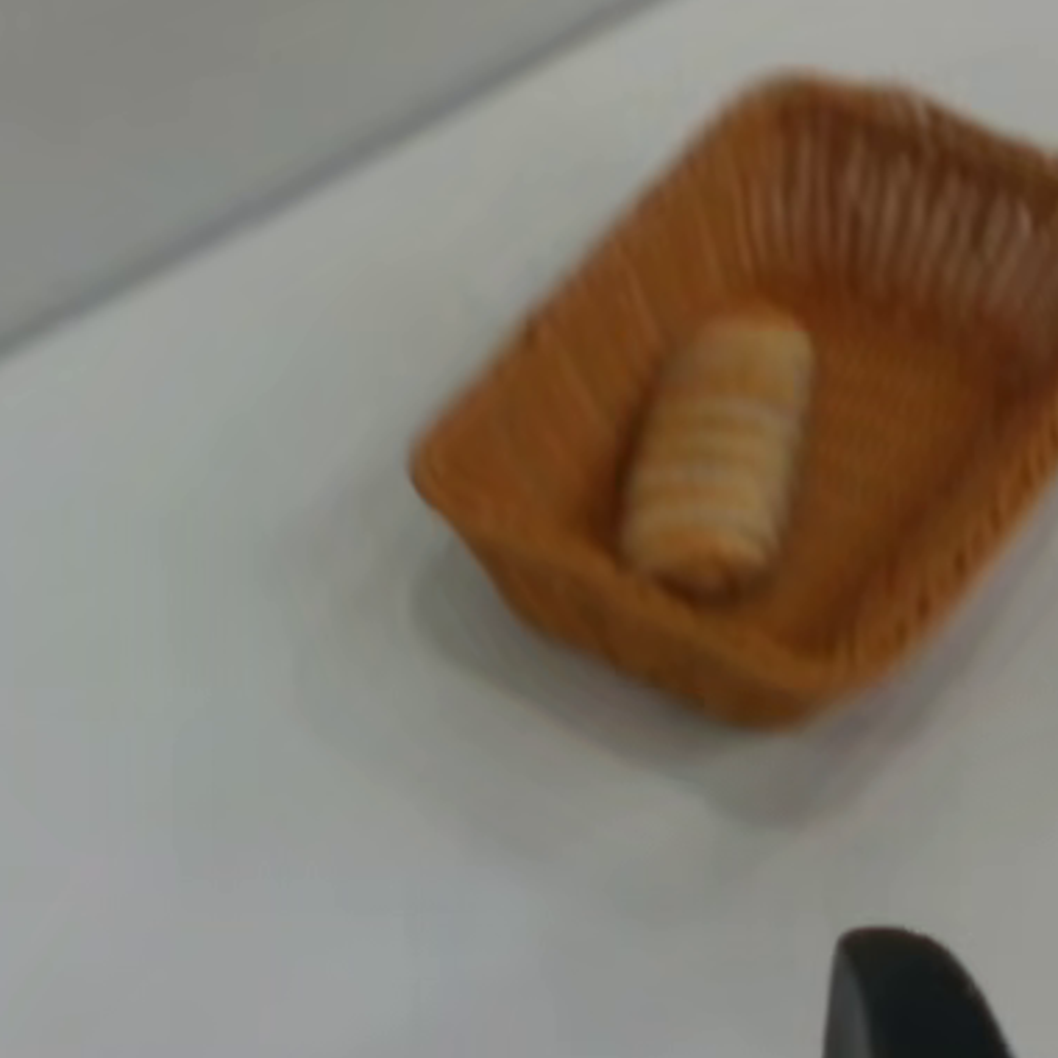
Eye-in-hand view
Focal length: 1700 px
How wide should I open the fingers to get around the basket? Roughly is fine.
278 millimetres
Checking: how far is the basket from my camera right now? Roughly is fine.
740 millimetres
